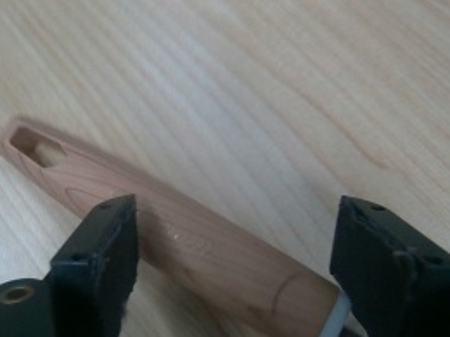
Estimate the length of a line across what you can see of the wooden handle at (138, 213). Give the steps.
Physical size: about 12.9 cm
Edge pixels: (4, 134), (339, 333)
Apparent size = sqrt((339 - 4)^2 + (333 - 134)^2) = 390 px
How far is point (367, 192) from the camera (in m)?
0.138
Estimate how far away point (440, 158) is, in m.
0.143
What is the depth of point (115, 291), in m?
0.077
